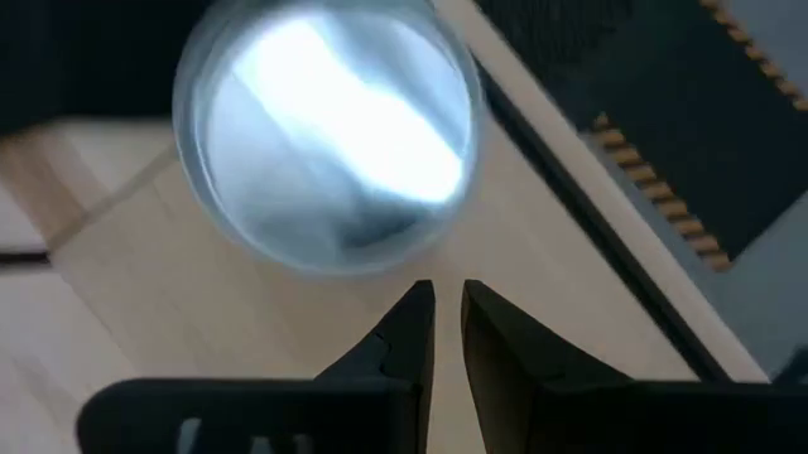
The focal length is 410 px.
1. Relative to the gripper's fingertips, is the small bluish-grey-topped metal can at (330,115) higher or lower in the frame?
higher
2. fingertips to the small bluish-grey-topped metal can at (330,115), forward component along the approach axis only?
about 61 mm
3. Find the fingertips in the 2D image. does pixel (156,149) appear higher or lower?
higher
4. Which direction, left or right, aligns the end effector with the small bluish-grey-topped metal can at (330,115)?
left
